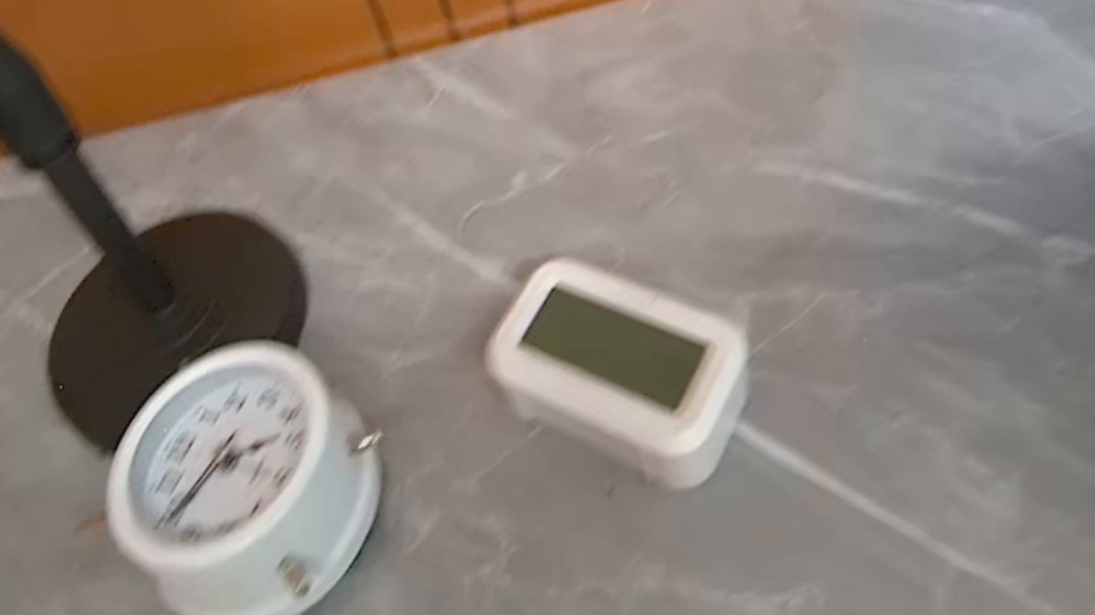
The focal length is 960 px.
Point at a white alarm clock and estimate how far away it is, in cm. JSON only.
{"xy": [243, 485], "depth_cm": 32.9}
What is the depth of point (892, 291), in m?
0.37
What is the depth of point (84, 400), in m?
0.40
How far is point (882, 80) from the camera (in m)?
0.44
